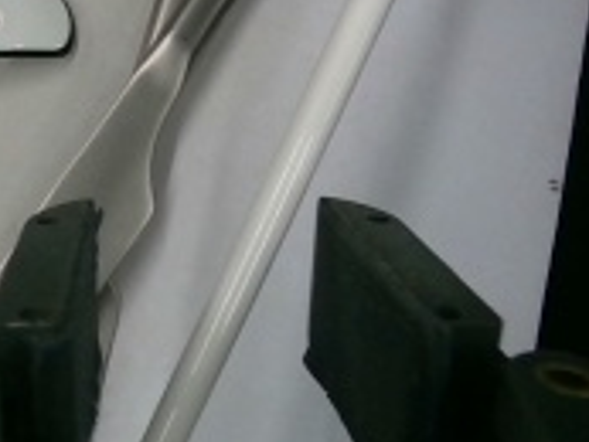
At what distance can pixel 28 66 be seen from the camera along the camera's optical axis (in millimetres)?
167

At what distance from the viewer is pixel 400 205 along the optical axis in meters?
0.178

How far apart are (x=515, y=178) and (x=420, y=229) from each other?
1.01 inches

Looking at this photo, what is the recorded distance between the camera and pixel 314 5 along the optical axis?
0.595 ft

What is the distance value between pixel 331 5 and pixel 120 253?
0.262 ft

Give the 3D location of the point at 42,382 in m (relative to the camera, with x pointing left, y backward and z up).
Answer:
(0.025, -0.069, -0.016)

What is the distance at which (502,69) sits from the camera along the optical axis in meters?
0.187

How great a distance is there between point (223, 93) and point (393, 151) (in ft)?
0.137

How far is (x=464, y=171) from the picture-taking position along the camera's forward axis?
182mm

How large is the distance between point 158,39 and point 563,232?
4.80 inches

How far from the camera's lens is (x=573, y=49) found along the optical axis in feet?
0.627

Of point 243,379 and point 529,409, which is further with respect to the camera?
point 243,379

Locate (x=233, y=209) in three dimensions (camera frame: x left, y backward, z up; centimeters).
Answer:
(1.5, -17.1, 0.3)

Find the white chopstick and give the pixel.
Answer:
(311, 120)

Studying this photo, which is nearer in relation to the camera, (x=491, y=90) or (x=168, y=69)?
(x=168, y=69)

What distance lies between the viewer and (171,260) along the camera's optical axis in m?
0.167

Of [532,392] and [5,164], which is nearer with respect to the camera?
[532,392]

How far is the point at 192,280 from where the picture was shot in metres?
0.167

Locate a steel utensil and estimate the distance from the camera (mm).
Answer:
(134,147), 156 mm
